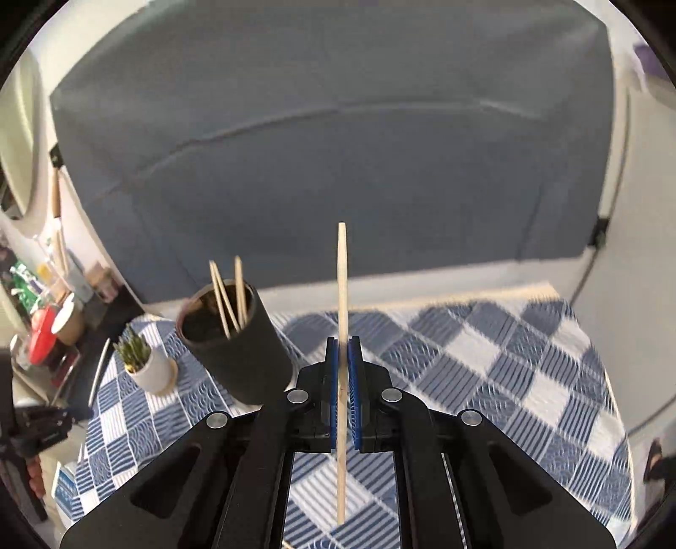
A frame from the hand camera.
Q: what depth is point (208, 351) at
In inches, please. Leave out the unit.
A: 9.2
Q: How much distance separates the camera from point (154, 435), in inches? Leave out the unit.
A: 11.5
Q: What's the depth of point (548, 342) in this frame, in inches? Leave out the unit.
A: 12.6
Q: Which is nearest the camera out of point (203, 383) and point (470, 273)?
A: point (203, 383)
Q: What's the range from the camera to point (536, 221), in inches? Leave out the unit.
A: 15.6
Q: Estimate the real-world distance between point (541, 237) and point (208, 351). In inches, please. Leave out the unit.
A: 24.2
